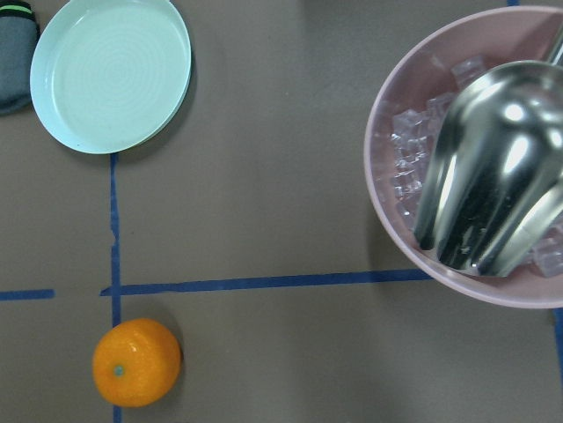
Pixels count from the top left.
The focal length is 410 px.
how far away is the spot at [531, 287] from the camera in this shot
Report lengths in inches.
=> around 11 inches
I need the actual distance from the spot at [408, 75] to the spot at [81, 99], not the on-screen one. Report lengths in inches.
=> around 14 inches
camera to the spot at [525, 263] distance pls
Report lengths in inches.
=> around 12 inches
Estimate the camera's range to the spot at [449, 306]. Report lengths in inches.
=> around 14 inches
Please report the distance between the lens and the spot at [206, 237]. Report lengths in inches.
=> around 16 inches
Looking at this photo, what's the depth of the spot at [302, 366], in inches?
=> around 15 inches
distance camera the spot at [408, 75]
Report lengths in inches.
=> around 12 inches
Guess how far the spot at [81, 99] is from the lens. Report lengths in inches.
=> around 17 inches
